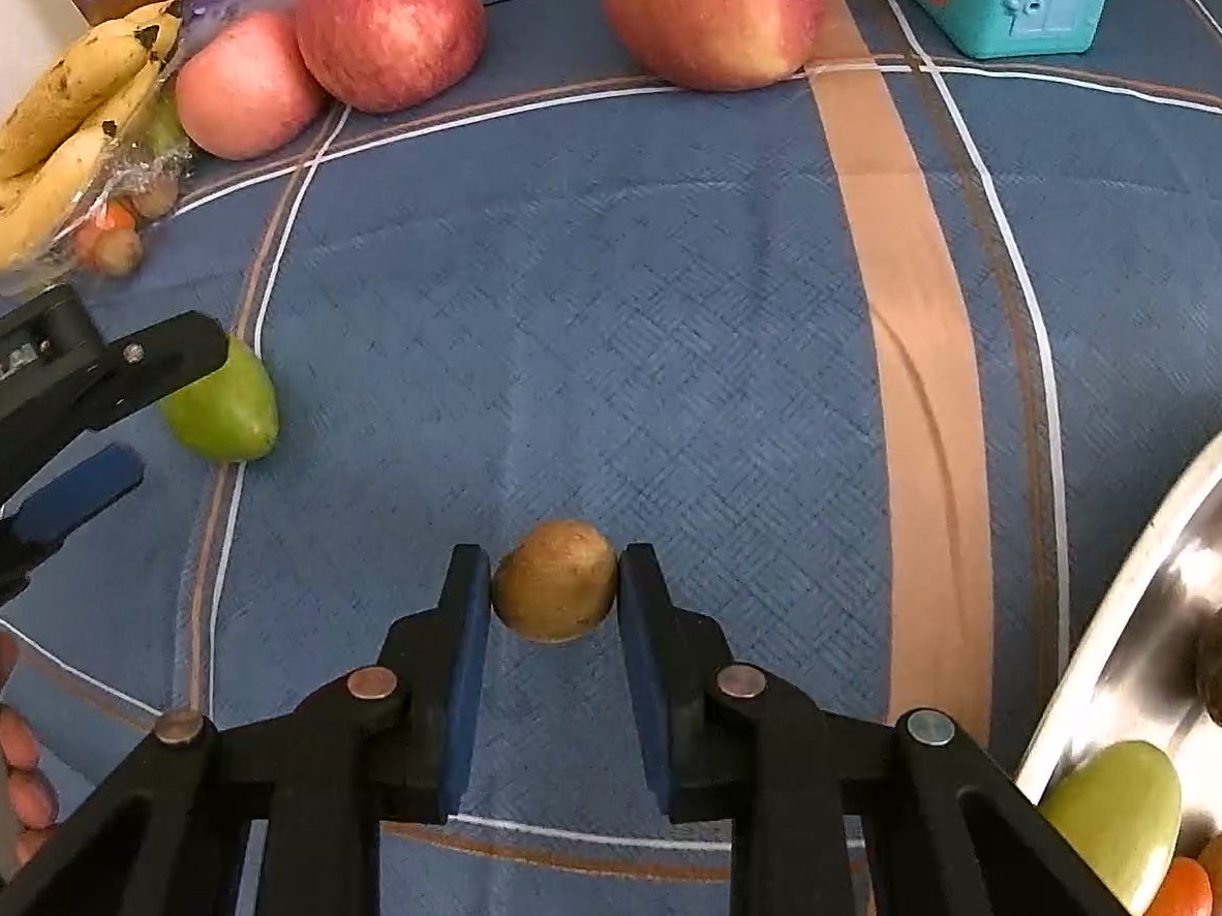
If the image is read out row by row starting from the top, is the tan fruit at (557, 583) reached after the green fruit at (224, 415)?
Answer:
yes
If the image were rotated 90 degrees clockwise, would the green fruit at (224, 415) be above or below the tan fruit at (557, 583)?
Answer:
above
The green fruit at (224, 415) gets reached by a sideways scan starting at the image centre if the scan goes which way, left or right?
Answer:
left
